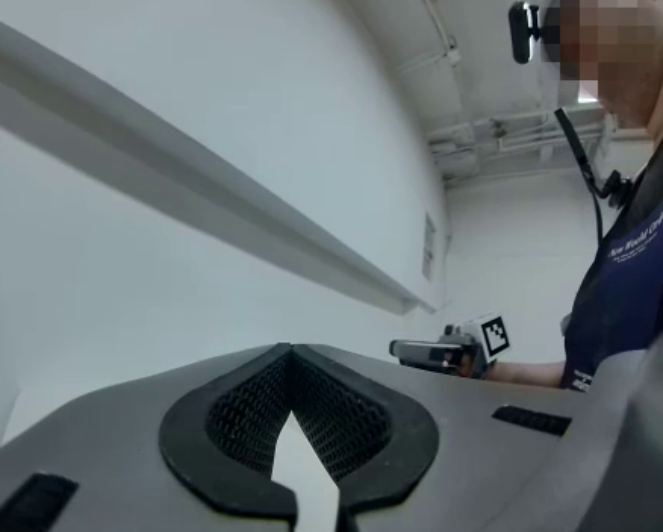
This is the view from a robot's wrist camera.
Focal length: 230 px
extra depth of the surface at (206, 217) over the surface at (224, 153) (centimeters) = 15.2
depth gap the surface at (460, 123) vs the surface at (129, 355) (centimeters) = 146.9
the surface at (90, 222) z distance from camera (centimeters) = 38.2
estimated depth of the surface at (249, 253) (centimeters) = 81.9
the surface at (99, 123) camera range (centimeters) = 34.5
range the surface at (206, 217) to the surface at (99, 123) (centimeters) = 44.3
